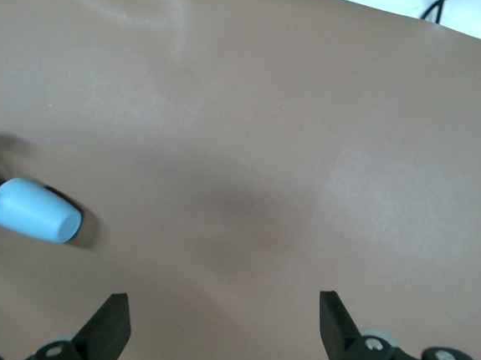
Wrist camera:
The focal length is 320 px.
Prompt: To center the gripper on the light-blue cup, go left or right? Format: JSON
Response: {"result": "left"}

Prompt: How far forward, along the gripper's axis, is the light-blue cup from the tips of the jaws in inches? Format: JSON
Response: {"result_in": 11.9}

